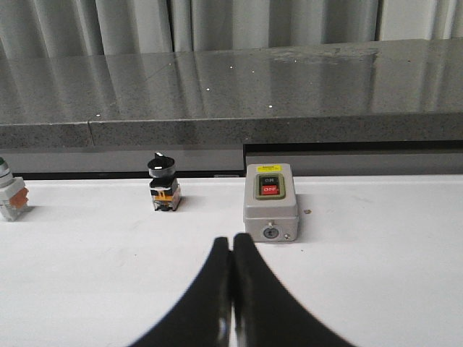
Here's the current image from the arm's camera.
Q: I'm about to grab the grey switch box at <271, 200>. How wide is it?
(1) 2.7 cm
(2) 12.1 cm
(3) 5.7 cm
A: 3
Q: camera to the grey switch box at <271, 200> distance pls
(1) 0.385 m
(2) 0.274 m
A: 1
